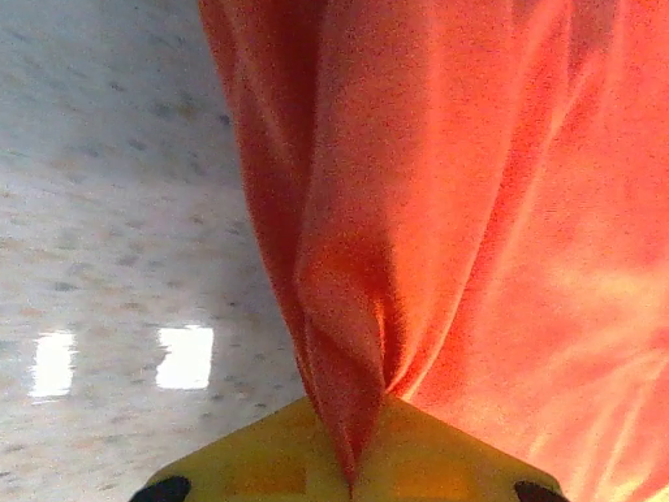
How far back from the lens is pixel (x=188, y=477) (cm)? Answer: 6.4 cm.
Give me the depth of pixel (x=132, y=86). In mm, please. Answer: That's 110 mm.
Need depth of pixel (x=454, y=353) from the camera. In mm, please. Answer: Approximately 148 mm.
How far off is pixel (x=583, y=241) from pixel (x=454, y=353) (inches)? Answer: It's about 2.0 in.
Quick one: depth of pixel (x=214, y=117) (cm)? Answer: It's roughly 11.7 cm from the lens.
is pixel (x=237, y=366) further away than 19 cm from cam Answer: no
